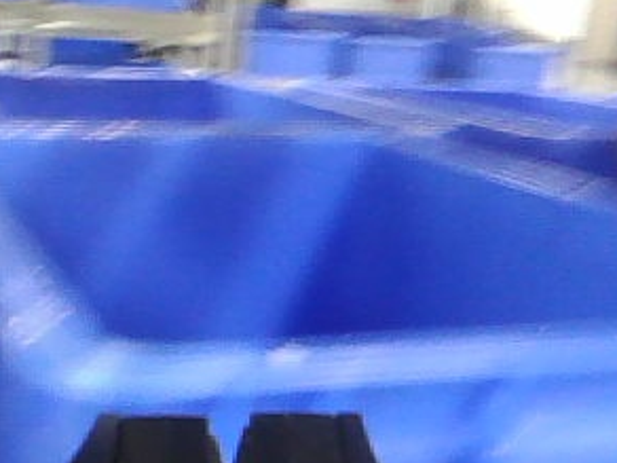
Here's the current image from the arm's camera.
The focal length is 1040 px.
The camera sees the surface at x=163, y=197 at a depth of six hundred sixty-two millimetres.
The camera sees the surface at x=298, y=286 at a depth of seven hundred twenty millimetres.
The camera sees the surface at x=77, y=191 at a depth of six hundred thirty-five millimetres.
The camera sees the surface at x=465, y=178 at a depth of six hundred nineteen millimetres.
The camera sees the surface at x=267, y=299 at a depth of seven hundred eleven millimetres.
